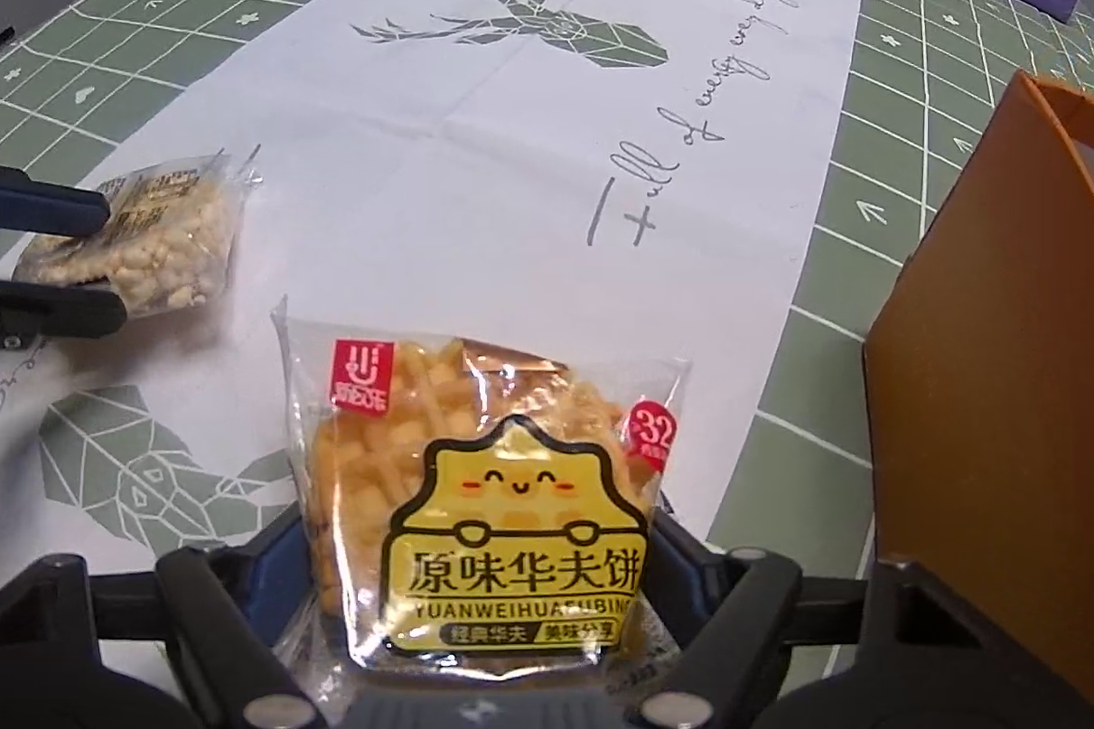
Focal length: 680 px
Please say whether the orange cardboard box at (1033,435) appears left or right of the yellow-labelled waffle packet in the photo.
right
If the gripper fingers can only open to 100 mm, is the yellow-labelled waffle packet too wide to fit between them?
no
